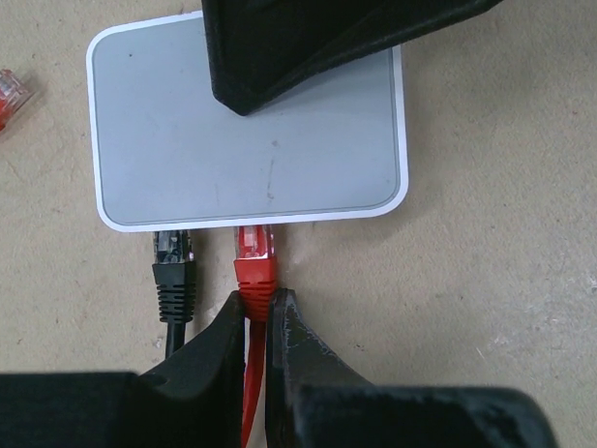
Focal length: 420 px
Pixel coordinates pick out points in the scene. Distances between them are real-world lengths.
How far is the point at column 266, row 140 from the point at column 459, row 56? Tell me briefly. -> Looks like 70 millimetres.
What's the depth to the point at column 163, row 65? Tell me briefly. -> About 129 millimetres from the camera.
Tell me the distance from the viewpoint to the point at column 483, row 289. Answer in a sentence. -> I'd estimate 140 millimetres.
If I'm looking through this camera, how far away is the point at column 266, row 140? Tell me briefly. -> 127 millimetres, roughly.
